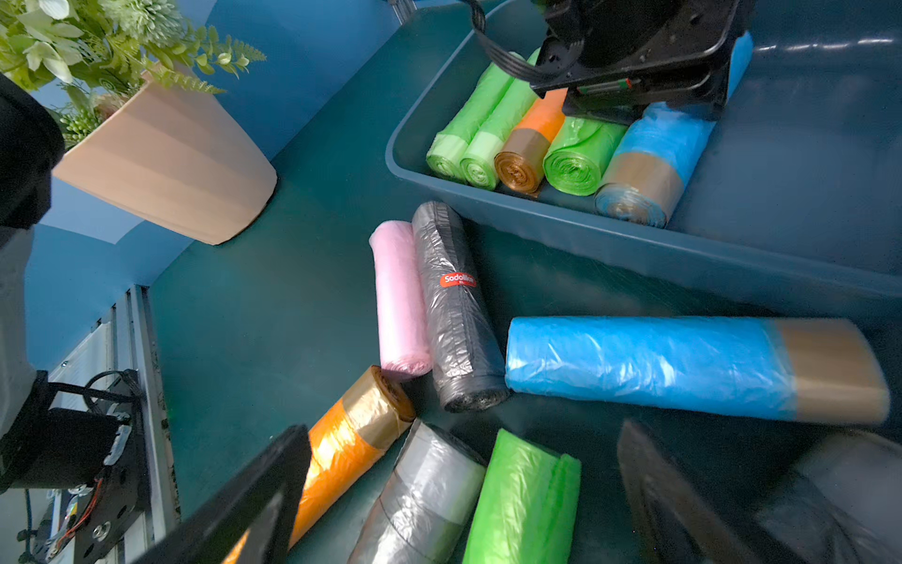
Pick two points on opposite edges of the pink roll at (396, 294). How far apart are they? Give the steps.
Physical size ≈ 13.4 cm
Opposite edges: (387, 220), (408, 379)
Size in pixels = √((408 - 387)² + (379 - 220)²) = 160 px
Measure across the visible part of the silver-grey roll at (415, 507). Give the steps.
Physical size ≈ 4.7 cm
Opposite edges: (382, 491), (462, 530)
Size in pixels = √((462 - 382)² + (530 - 491)²) = 89 px
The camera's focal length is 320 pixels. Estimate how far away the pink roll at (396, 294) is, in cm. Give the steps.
Distance from the camera = focal length × physical size / size in pixels = 320 × 13.4 / 160 = 26.8 cm
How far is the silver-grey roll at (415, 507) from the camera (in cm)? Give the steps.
Distance from the camera = focal length × physical size / size in pixels = 320 × 4.7 / 89 = 16.9 cm
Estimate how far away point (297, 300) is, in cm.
35.7
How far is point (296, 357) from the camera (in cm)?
31.2
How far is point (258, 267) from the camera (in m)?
0.429
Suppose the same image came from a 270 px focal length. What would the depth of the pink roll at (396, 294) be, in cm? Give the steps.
Distance from the camera = focal length × physical size / size in pixels = 270 × 13.4 / 160 = 22.6 cm
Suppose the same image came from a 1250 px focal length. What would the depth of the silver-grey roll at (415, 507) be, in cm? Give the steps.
Distance from the camera = focal length × physical size / size in pixels = 1250 × 4.7 / 89 = 66.0 cm
